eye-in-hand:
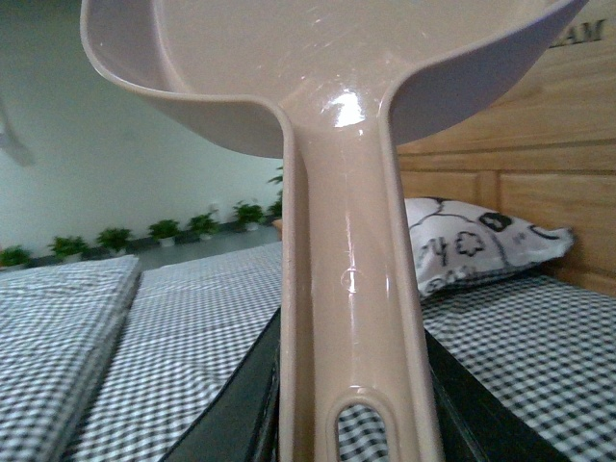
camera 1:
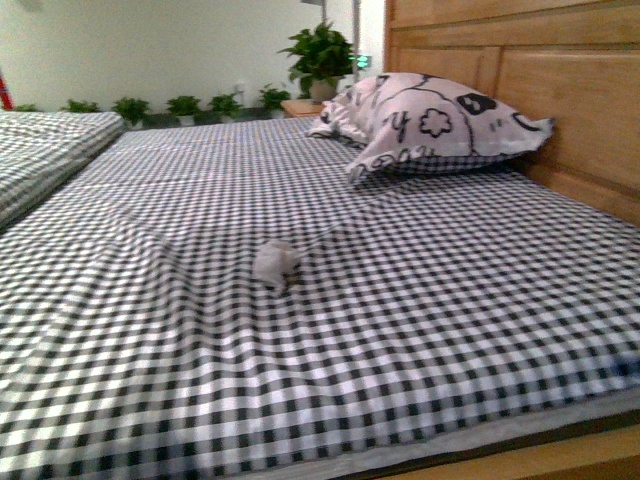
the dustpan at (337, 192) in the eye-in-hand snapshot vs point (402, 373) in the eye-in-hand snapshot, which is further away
The dustpan at (337, 192) in the eye-in-hand snapshot.
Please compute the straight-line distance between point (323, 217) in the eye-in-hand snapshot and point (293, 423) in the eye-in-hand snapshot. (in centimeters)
4.9 cm.
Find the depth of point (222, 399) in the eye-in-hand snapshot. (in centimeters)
6.5 cm.
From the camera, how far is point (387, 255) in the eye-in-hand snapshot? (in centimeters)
8.8 cm.
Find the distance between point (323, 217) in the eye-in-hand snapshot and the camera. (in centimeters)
9.9 cm.
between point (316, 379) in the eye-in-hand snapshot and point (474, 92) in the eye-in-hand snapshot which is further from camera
Point (474, 92) in the eye-in-hand snapshot.
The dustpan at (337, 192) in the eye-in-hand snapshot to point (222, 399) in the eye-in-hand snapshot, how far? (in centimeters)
5.8 cm.
